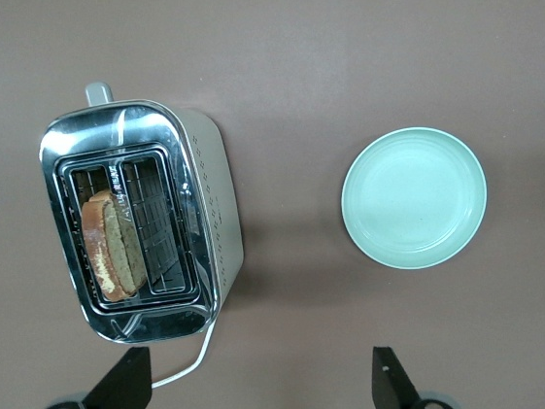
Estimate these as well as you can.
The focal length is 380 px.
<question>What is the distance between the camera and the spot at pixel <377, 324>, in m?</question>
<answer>0.570 metres</answer>
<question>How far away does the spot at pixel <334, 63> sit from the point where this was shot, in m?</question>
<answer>0.506 metres</answer>
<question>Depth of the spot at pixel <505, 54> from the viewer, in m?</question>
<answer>0.488 metres</answer>
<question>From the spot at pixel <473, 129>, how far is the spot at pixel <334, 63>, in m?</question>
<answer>0.212 metres</answer>
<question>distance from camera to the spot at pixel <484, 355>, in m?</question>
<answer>0.567 metres</answer>
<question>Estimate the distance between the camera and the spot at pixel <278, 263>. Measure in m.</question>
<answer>0.563 metres</answer>
